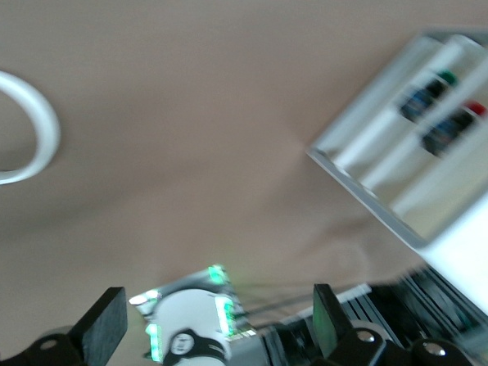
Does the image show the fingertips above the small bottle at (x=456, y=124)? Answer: no
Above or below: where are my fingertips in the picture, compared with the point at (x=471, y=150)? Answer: below
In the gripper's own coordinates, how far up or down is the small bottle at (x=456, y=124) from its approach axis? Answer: 104 mm up
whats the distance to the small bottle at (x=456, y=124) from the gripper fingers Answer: around 399 mm
